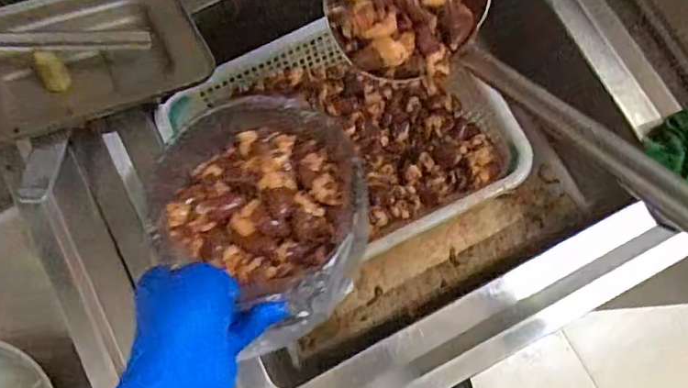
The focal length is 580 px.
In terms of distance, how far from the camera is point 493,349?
574mm

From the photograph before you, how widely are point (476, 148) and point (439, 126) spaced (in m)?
0.06

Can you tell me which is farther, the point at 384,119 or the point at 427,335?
the point at 384,119

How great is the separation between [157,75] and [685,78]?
544 mm

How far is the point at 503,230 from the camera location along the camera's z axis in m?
0.78

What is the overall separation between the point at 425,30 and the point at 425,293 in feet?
1.30

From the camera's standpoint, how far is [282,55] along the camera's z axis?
0.74 metres

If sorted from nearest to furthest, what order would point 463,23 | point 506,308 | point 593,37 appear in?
point 463,23, point 506,308, point 593,37

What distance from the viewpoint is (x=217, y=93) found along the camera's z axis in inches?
28.48

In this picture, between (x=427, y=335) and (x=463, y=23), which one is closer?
(x=463, y=23)

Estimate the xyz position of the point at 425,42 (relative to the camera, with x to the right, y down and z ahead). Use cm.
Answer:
(6.5, -12.2, 46.9)

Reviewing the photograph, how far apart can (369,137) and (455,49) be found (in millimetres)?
340

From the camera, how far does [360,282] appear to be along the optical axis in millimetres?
760

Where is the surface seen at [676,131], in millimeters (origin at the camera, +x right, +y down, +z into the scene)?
(327, -61, 572)

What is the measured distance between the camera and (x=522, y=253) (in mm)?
783

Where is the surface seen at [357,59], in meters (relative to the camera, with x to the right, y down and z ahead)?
(0.011, -0.109, 0.473)

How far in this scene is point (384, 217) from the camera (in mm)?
712

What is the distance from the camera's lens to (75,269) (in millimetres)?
576

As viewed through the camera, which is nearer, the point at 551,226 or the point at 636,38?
the point at 636,38

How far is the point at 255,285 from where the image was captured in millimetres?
448

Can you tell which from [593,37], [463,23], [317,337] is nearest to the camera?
[463,23]

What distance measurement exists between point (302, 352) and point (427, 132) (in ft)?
1.08

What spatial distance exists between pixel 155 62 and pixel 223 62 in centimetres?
15.0
